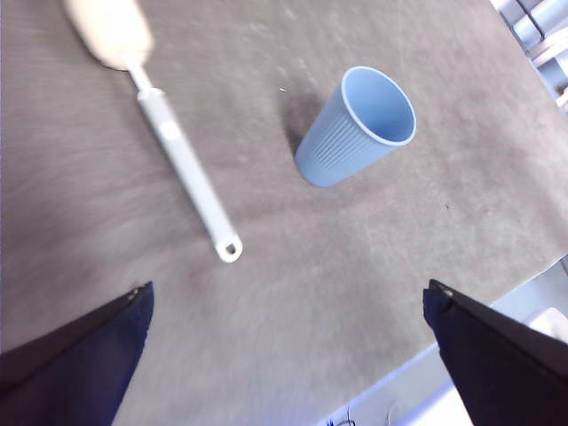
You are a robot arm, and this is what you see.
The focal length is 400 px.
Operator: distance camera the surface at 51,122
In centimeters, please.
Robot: Somewhere near 32.2 cm.
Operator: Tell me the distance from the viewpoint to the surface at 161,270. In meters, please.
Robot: The camera is 0.314 m from the surface at 161,270.
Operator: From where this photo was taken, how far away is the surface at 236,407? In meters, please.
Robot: About 0.300 m.
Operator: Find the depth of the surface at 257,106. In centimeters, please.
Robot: Roughly 43.9 cm.
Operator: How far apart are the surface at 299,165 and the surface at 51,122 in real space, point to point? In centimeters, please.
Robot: Somewhere around 22.5 cm.
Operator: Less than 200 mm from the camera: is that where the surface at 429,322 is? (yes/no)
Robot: yes
